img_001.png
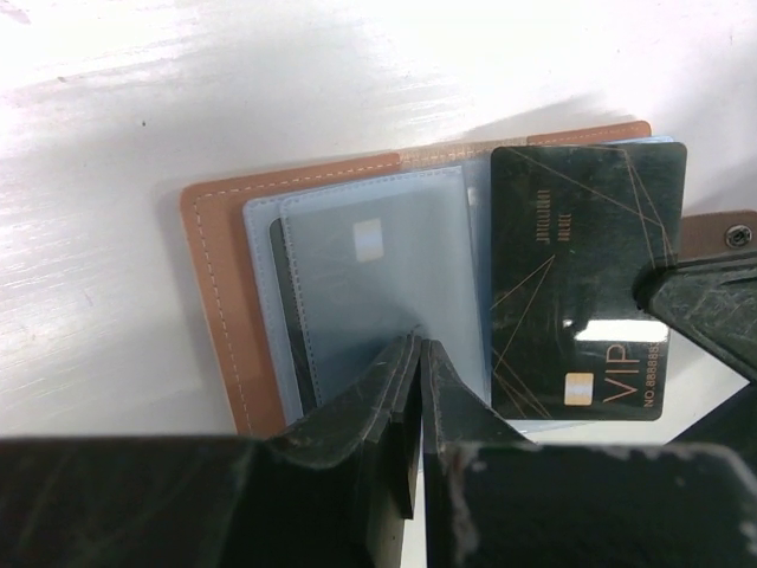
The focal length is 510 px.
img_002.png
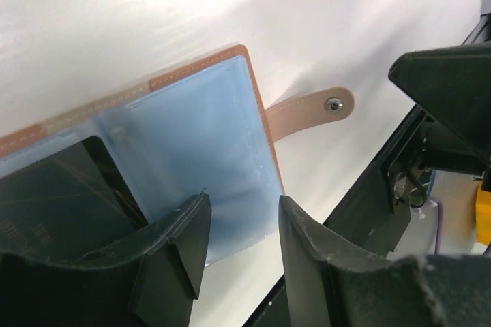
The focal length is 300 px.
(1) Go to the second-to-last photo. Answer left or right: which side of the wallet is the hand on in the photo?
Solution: right
